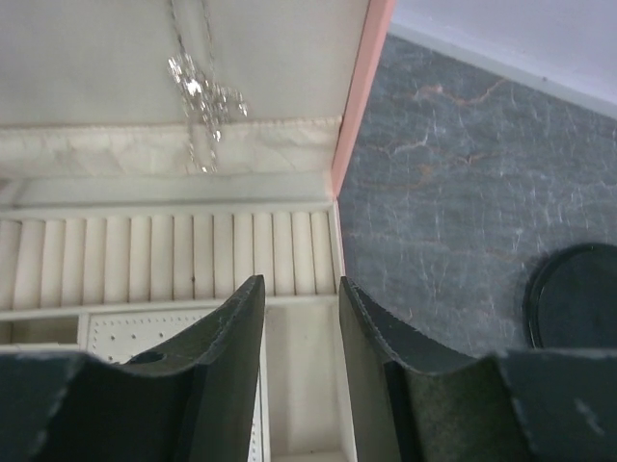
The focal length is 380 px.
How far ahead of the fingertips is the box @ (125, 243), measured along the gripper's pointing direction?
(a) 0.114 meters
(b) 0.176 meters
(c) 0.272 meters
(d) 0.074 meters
d
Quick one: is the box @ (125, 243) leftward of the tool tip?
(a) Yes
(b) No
a
